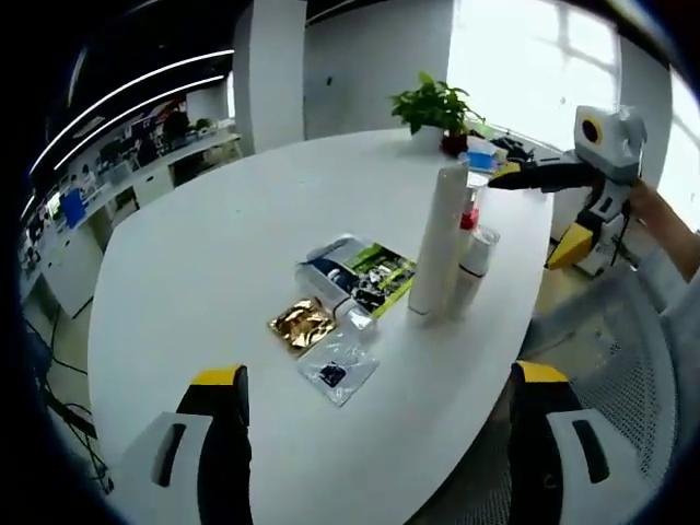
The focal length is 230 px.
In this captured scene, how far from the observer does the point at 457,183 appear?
0.509ft

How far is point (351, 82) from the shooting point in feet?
7.129

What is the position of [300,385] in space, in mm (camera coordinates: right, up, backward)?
(-73, -118, -206)

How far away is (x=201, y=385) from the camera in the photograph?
6.8 cm

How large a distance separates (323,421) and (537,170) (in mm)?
341

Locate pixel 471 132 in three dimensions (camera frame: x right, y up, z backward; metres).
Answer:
(0.456, 0.624, -0.857)

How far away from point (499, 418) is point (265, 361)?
0.264 meters

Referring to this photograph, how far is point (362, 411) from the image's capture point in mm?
190

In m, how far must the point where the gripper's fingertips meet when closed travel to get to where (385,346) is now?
0.128

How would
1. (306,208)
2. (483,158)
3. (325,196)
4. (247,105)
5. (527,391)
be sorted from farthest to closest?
1. (247,105)
2. (483,158)
3. (325,196)
4. (306,208)
5. (527,391)

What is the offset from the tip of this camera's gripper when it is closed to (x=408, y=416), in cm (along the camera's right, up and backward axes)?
(3.7, -8.9, -6.3)

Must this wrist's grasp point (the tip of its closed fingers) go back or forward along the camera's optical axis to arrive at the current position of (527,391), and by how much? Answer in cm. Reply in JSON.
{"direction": "back", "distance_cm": 5.6}

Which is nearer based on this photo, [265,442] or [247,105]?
[265,442]

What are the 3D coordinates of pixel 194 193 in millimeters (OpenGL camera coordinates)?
(-609, 260, -586)

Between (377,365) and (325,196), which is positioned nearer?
(377,365)

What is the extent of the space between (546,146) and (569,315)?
2.181 metres

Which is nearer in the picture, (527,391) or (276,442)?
(527,391)

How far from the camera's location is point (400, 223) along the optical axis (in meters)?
0.434

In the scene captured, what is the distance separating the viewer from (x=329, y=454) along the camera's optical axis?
6.12 inches

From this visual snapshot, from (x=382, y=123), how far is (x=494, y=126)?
1299 millimetres

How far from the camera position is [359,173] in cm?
64.5

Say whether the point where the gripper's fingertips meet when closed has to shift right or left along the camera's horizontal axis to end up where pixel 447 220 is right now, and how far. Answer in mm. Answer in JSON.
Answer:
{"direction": "right", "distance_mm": 59}

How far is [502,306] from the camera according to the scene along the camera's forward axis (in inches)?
11.35

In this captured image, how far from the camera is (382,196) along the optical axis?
1.721 ft

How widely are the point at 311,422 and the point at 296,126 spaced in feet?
9.976

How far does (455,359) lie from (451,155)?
961 millimetres

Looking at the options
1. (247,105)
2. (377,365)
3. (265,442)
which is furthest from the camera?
(247,105)
